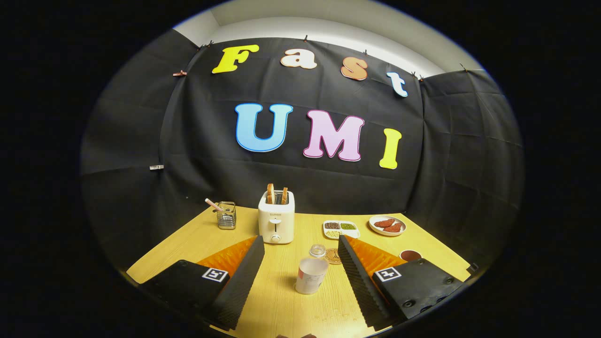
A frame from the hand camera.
camera range to the dark cup at pixel (410,255) - 0.310 m
the divided dish at pixel (341,229)/the white bottle at pixel (310,275) closer to camera - The white bottle
the spot at (389,220) z-depth - 0.671 m
shallower of the spot at (250,229) and the wooden table at pixel (188,244) - The wooden table at pixel (188,244)
sensor-to-white toaster at pixel (276,221) distance - 0.446 m
spatial distance the wooden table at pixel (188,244) to the white toaster at pixel (276,221) - 0.340 m
depth reading for the spot at (389,140) - 0.880 m
